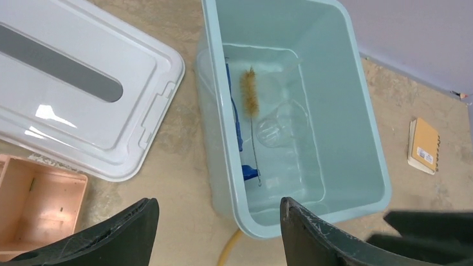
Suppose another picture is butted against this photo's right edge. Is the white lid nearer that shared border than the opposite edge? No.
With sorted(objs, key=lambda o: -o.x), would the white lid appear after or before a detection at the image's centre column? After.
